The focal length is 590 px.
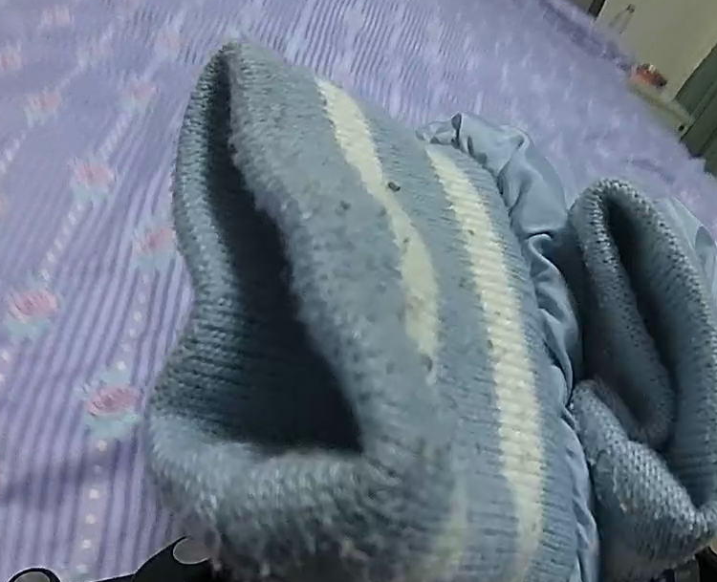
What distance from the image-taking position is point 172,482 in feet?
0.19

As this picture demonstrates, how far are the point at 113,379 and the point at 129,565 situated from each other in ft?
0.23

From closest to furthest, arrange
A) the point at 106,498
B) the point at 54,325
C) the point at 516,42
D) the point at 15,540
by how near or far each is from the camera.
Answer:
1. the point at 15,540
2. the point at 106,498
3. the point at 54,325
4. the point at 516,42

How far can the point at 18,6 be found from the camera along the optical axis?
1.143ft

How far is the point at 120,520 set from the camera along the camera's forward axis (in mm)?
182

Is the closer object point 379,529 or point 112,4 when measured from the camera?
point 379,529

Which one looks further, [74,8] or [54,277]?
[74,8]

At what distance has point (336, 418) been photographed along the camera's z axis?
0.06 metres

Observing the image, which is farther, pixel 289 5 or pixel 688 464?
pixel 289 5

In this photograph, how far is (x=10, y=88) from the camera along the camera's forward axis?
11.39 inches

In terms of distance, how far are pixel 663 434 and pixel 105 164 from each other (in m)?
0.29

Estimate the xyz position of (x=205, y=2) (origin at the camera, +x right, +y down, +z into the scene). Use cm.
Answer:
(-14.2, -24.8, 46.2)

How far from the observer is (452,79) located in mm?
572

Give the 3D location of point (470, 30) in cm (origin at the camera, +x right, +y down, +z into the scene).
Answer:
(14.0, -35.0, 72.7)

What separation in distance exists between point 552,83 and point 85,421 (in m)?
0.70

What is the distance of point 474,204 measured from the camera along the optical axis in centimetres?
7.8

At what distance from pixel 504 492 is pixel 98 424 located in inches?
7.13

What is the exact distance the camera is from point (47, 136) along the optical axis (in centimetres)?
27.9

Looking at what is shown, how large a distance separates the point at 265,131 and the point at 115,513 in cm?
17.0

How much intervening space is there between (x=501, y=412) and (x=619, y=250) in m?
0.03

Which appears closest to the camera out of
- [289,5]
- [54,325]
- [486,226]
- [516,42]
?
[486,226]

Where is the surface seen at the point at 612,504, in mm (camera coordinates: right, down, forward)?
(31, 27, 66)

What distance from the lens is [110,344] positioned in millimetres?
223
